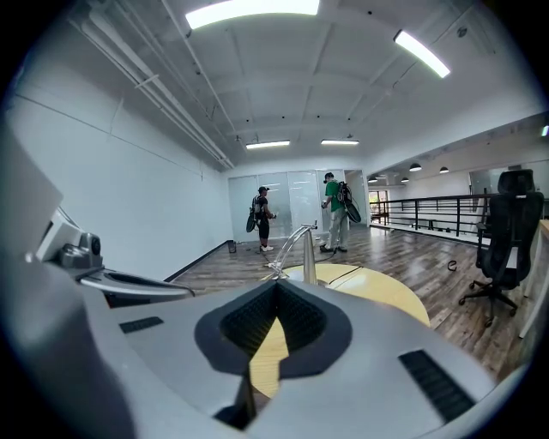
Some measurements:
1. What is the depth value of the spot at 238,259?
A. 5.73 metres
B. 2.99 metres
B. 2.99 metres
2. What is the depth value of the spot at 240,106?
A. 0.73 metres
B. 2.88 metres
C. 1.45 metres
B. 2.88 metres
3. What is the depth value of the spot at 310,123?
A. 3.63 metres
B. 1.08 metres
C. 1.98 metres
A. 3.63 metres
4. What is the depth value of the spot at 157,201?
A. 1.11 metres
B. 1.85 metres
B. 1.85 metres
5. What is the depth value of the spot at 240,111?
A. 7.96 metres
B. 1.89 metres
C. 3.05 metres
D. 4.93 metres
C. 3.05 metres
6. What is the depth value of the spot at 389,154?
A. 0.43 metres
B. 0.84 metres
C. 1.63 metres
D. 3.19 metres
D. 3.19 metres
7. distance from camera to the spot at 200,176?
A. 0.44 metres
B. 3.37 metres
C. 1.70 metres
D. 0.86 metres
B. 3.37 metres
